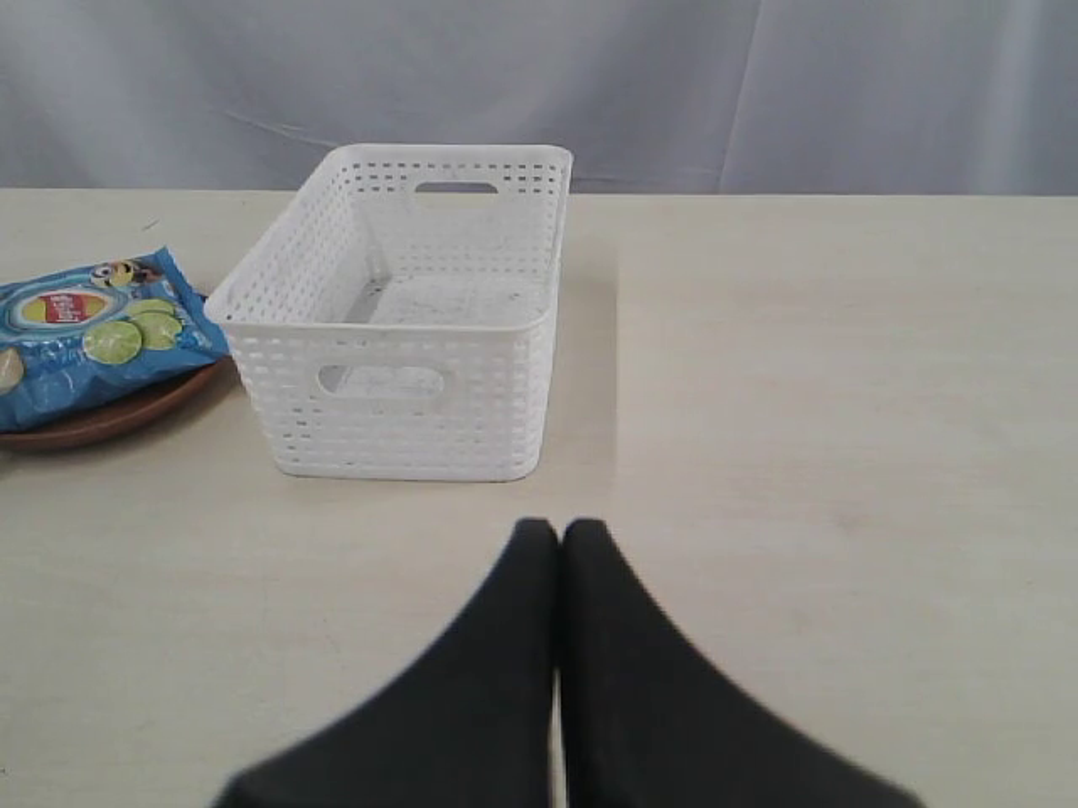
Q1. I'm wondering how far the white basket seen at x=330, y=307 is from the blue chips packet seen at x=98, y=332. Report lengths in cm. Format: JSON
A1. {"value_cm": 12.2}

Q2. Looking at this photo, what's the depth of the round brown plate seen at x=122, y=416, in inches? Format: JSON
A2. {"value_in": 16.4}

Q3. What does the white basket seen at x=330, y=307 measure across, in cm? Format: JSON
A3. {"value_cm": 14.6}

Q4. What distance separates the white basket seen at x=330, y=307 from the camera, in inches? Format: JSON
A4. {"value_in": 19.3}

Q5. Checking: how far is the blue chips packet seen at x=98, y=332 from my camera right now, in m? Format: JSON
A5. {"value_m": 0.427}

